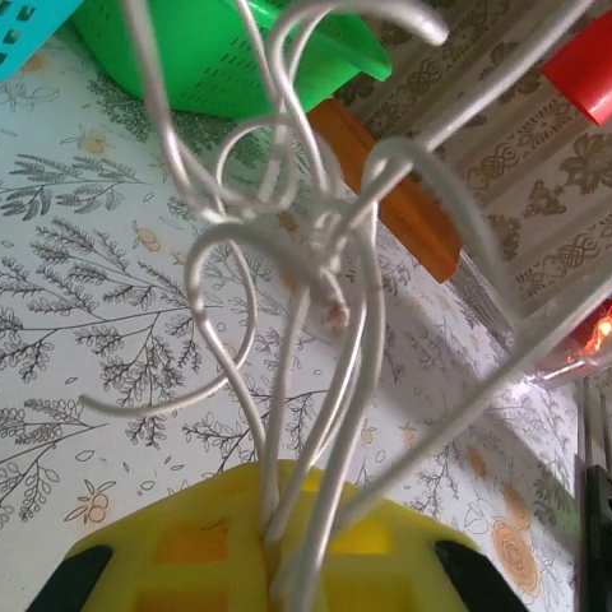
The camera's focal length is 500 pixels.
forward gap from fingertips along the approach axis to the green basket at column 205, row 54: 0.243 metres
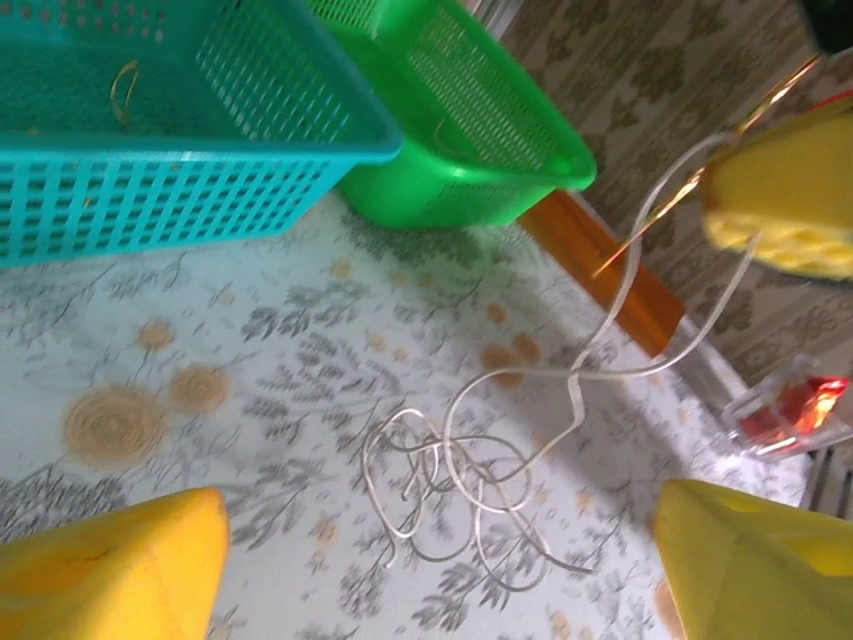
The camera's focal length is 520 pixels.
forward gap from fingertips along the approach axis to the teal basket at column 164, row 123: 0.324 metres
